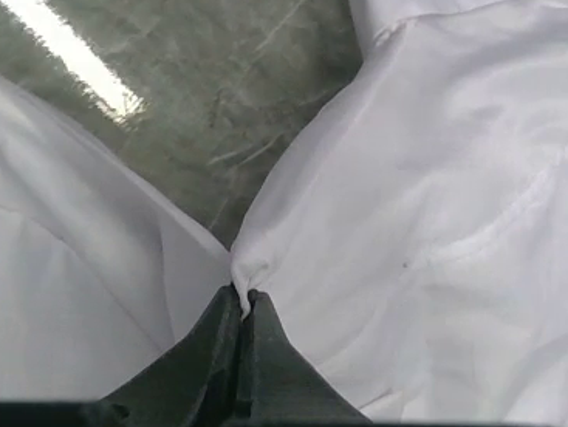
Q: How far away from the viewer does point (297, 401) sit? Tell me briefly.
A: Roughly 80 mm from the viewpoint.
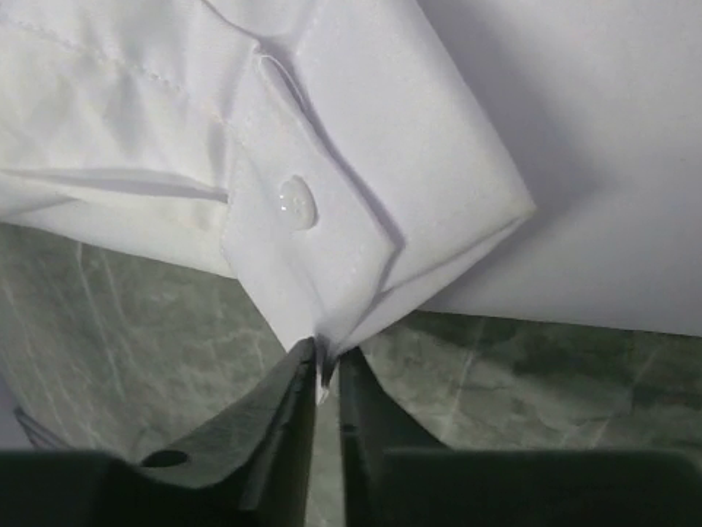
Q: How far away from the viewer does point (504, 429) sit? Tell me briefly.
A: Roughly 152 mm from the viewpoint.
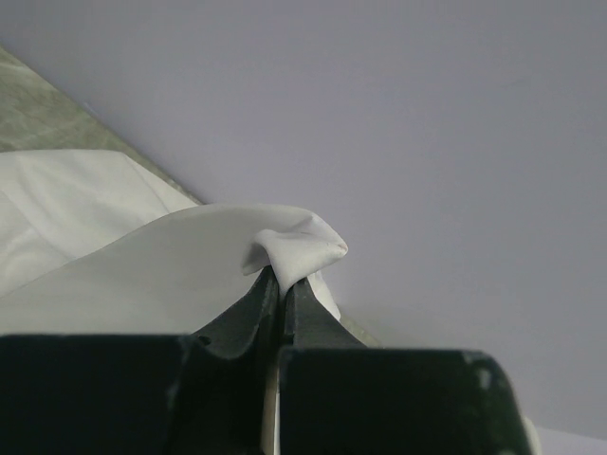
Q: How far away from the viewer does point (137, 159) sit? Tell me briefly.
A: Roughly 373 mm from the viewpoint.
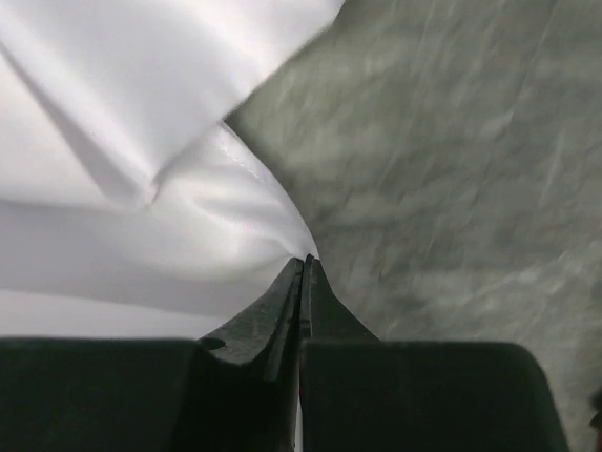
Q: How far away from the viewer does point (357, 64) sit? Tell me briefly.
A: Roughly 136 mm from the viewpoint.
